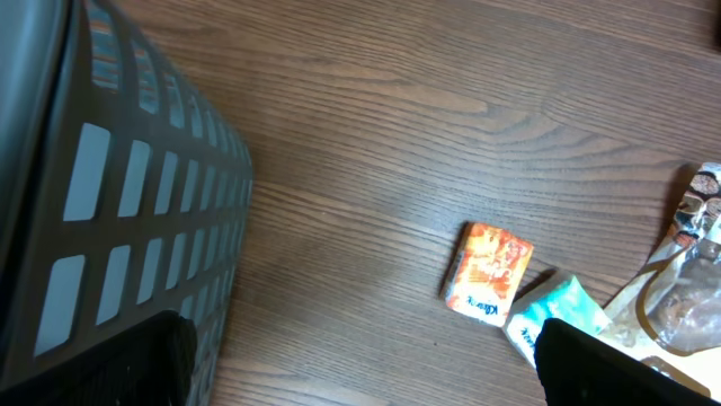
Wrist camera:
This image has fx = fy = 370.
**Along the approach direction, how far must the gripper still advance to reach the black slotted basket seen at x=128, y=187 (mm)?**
40 millimetres

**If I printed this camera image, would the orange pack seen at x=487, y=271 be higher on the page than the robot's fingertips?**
Yes

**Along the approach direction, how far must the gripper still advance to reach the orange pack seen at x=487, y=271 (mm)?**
178 millimetres

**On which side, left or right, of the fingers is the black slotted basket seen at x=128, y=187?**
Left

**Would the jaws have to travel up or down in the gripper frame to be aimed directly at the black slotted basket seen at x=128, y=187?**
Up

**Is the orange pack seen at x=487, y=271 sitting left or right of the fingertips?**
Right

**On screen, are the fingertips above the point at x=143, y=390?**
Yes

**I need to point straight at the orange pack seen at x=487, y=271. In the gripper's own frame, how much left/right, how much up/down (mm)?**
104 millimetres right and 112 millimetres down

